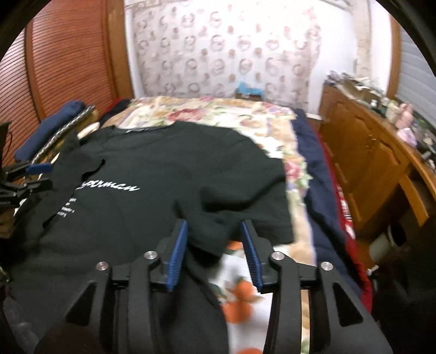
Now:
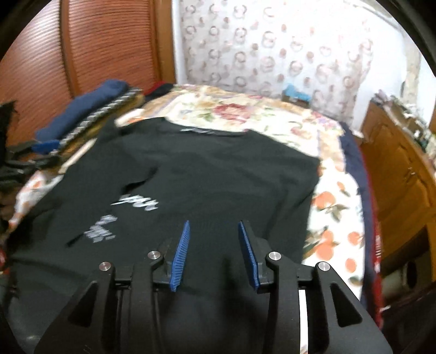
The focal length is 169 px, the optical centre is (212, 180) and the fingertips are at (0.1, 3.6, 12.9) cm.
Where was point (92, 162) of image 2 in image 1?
[59, 167]
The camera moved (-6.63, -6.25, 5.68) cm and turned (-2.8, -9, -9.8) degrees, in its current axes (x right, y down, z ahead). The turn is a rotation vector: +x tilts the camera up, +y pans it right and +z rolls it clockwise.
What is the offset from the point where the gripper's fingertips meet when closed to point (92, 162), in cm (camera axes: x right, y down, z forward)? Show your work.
In image 1: (59, 167)
Lens distortion: too large to triangulate
Depth ≈ 23.8 cm
Right of the camera ≈ -21.0 cm
Down from the camera ≈ -3.1 cm
From the fingertips = (right, down, depth) − fingertips = (-21.0, -3.1, 23.8) − (0.1, 3.6, 12.9) = (-21.1, -6.7, 10.9) cm
Between the fingers? no
